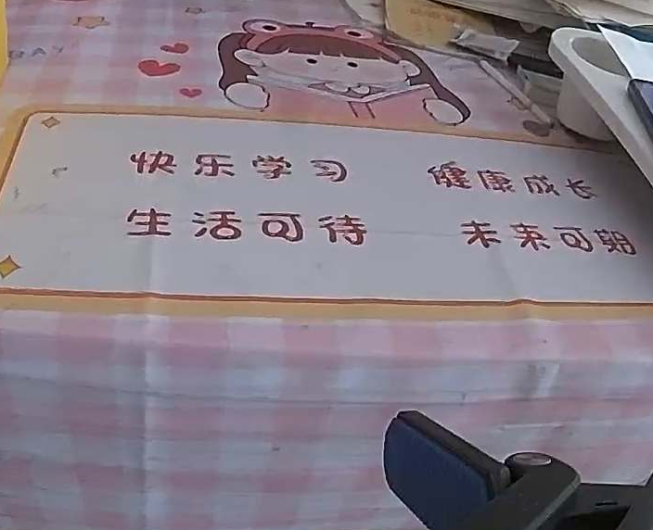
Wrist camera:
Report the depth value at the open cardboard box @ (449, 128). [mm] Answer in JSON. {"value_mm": null}
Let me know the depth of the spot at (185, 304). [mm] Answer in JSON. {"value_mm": 320}
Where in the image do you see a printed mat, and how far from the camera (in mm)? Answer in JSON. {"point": [339, 213], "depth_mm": 403}
